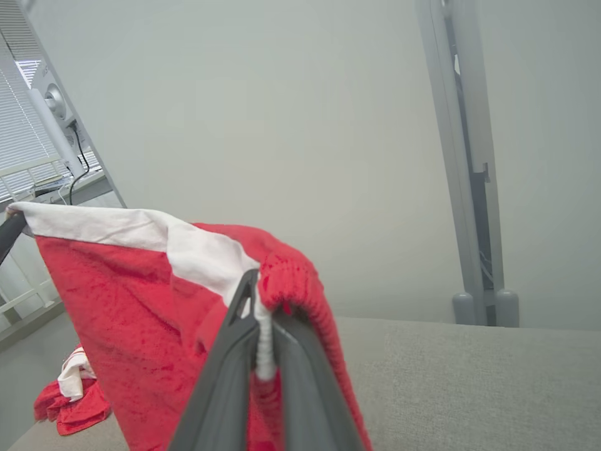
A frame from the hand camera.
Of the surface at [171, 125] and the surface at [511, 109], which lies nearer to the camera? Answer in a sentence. The surface at [511, 109] is closer.
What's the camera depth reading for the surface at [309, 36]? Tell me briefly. Depth: 596 mm.
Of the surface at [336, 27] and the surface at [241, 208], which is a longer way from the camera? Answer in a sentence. That would be the surface at [241, 208].
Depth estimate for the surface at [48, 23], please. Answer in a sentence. It's 863 mm away.
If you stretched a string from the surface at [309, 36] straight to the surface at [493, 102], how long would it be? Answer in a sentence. They're about 331 mm apart.
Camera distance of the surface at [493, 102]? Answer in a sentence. Its depth is about 528 mm.
